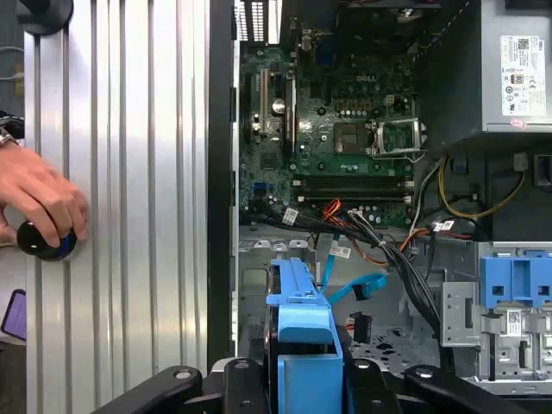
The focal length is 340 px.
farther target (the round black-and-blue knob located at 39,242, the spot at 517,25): round black-and-blue knob located at 39,242
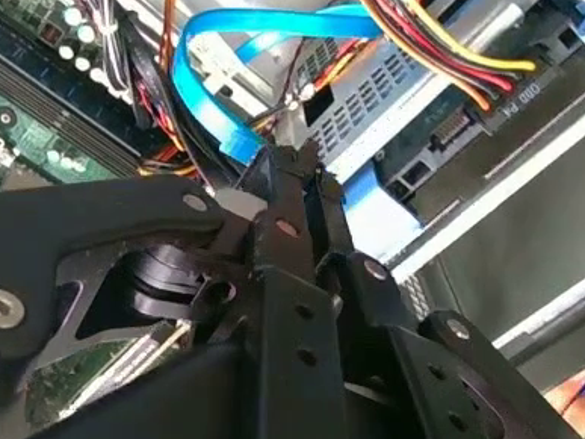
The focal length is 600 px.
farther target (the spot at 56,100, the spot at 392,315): spot at 56,100
